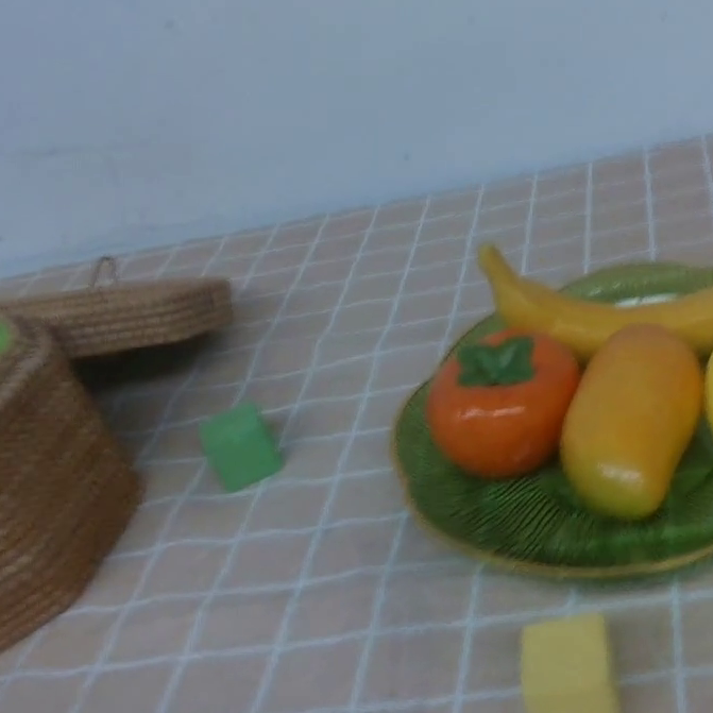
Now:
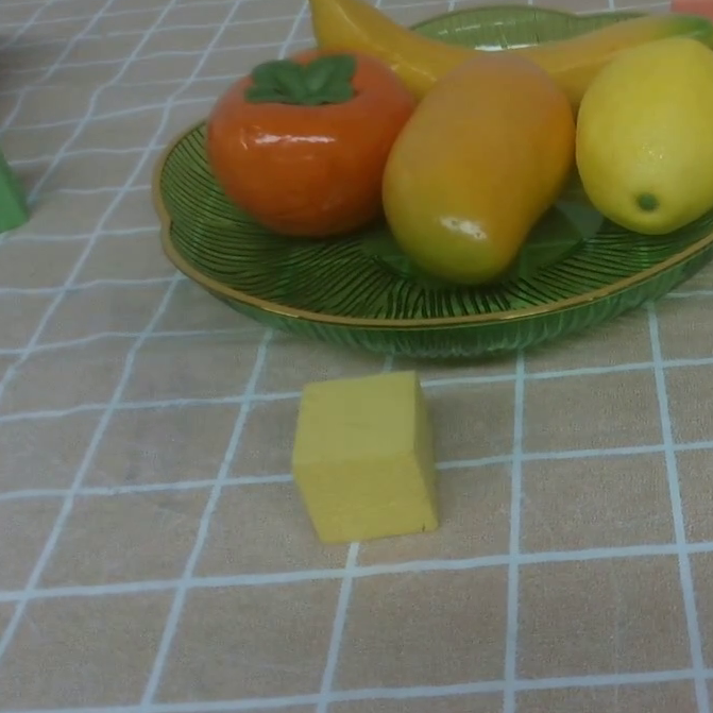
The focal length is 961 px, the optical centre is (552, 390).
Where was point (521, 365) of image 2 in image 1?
[675, 586]
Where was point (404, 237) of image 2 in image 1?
[579, 486]
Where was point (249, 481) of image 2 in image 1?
[479, 697]
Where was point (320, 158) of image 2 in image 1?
[514, 426]
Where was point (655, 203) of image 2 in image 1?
out of view
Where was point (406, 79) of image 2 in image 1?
[567, 339]
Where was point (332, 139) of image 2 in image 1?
[521, 409]
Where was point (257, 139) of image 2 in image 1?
[467, 414]
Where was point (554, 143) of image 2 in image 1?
[688, 399]
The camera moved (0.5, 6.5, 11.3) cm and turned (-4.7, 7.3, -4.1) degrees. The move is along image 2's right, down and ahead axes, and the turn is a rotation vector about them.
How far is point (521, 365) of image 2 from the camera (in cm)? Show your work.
Same point in image 1: (675, 586)
Lens distortion: small
Corrected for the turn = (675, 586) rotated by (4.7, -7.3, 4.1) degrees = (540, 508)
Shift in y = 508 - 365 = 143 px
Pixels from centre = 508 - 390 = 118 px
Depth = (focal length * move down - pixels from centre * move ahead) / shift = (961 * 6.5 - 118 * 11.3) / 143 = (6246.5 - 1333.4) / 143 = 4913.1 / 143 = 34.4 cm
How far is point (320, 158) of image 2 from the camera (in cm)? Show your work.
Same point in image 1: (514, 426)
Lens distortion: small
Corrected for the turn = (514, 426) rotated by (4.7, -7.3, 4.1) degrees = (390, 340)
Shift in y = 340 - 158 = 182 px
Pixels from centre = 340 - 390 = -50 px
Depth = (focal length * move down - pixels from centre * move ahead) / shift = (961 * 6.5 - (-50) * 11.3) / 182 = (6246.5 - (-565)) / 182 = 6811.5 / 182 = 37.4 cm
